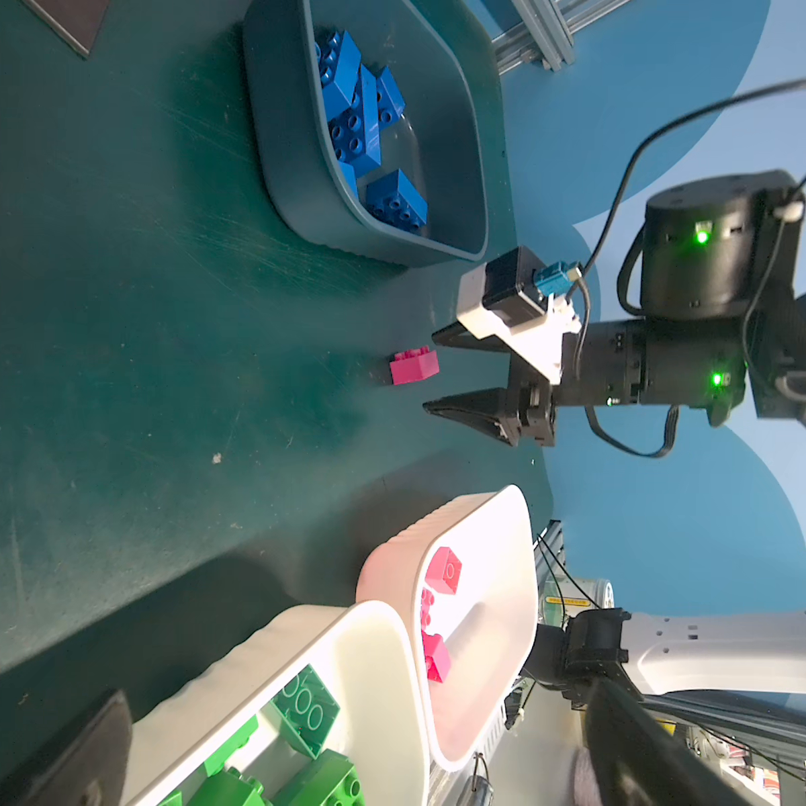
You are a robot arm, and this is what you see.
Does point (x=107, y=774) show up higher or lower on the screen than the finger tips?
Lower.
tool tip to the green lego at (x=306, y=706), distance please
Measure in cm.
20 cm.
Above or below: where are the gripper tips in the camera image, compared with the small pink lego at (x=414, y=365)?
Below.
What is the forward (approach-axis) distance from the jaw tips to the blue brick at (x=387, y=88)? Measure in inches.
14 in.
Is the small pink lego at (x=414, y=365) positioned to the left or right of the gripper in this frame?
Right.
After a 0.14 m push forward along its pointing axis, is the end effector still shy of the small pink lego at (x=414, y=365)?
Yes.
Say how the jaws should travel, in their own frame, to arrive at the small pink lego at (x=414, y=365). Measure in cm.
5 cm to the right, 4 cm down and 30 cm forward.
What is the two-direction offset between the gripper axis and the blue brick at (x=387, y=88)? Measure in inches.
1 in to the right and 6 in up.
